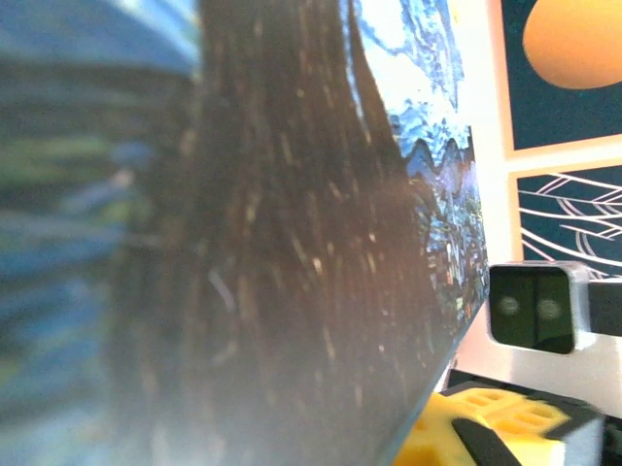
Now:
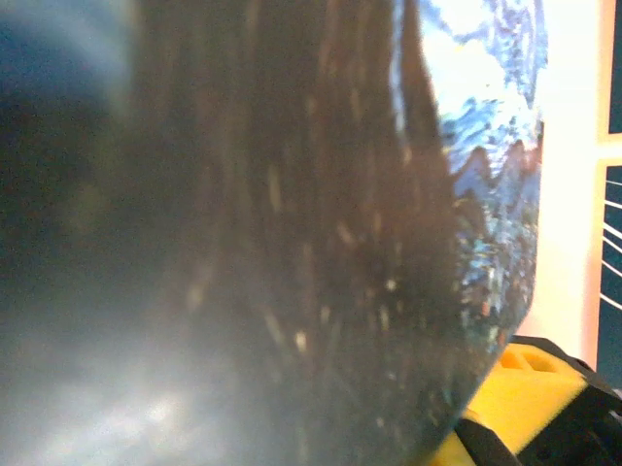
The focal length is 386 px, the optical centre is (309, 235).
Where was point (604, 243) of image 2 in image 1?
[524, 245]
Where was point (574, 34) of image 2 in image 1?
[475, 67]
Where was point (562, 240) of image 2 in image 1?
[489, 246]
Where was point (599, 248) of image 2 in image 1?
[520, 250]
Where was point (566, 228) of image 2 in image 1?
[491, 235]
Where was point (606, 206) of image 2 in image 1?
[521, 213]
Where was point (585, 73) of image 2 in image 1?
[488, 99]
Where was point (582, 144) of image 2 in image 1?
[494, 159]
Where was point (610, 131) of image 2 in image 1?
[516, 148]
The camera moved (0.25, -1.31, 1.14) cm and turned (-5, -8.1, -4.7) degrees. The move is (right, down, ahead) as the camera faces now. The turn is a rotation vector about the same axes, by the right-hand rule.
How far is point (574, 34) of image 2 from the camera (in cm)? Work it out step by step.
Same point in image 1: (475, 67)
Lens distortion: small
With the camera's turn undone = (475, 67) rotated by (5, 8.1, 4.7) degrees = (571, 28)
Disparity in y = 28 - 34 = -6 px, too small to triangulate
Depth by eye ≈ 50.3 cm
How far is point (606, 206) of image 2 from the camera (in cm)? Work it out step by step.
Same point in image 1: (521, 213)
Lens distortion: small
With the camera's turn undone = (521, 213) rotated by (5, 8.1, 4.7) degrees = (603, 197)
Disparity in y = 197 - 206 = -9 px, too small to triangulate
Depth by eye ≈ 50.6 cm
